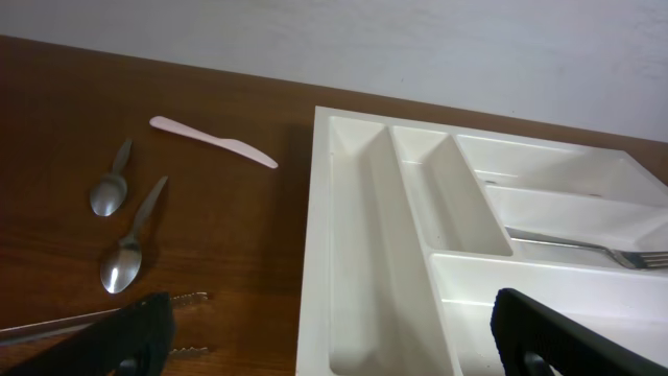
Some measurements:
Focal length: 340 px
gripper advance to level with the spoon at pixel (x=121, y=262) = 132 millimeters
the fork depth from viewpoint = 371 millimeters
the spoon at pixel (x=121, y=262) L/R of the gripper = left
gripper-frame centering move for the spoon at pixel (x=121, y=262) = 161 millimeters to the left, 90 millimeters down
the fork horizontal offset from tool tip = 330 millimeters to the right
